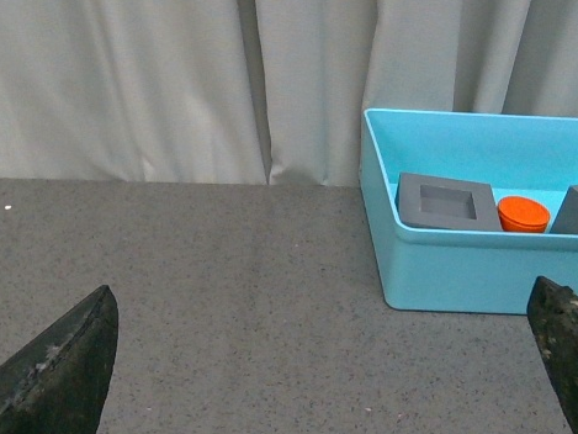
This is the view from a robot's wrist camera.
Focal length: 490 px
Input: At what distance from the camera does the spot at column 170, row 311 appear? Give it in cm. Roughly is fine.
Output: Approx. 45 cm.
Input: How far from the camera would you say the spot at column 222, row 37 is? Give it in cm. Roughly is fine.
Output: Approx. 52 cm.
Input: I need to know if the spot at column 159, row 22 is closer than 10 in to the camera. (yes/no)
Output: No.
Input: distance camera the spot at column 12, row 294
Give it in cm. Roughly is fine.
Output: Approx. 45 cm.
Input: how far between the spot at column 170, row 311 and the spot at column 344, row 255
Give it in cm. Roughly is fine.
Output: Approx. 19 cm.
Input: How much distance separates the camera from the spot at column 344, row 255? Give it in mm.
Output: Approx. 530 mm.
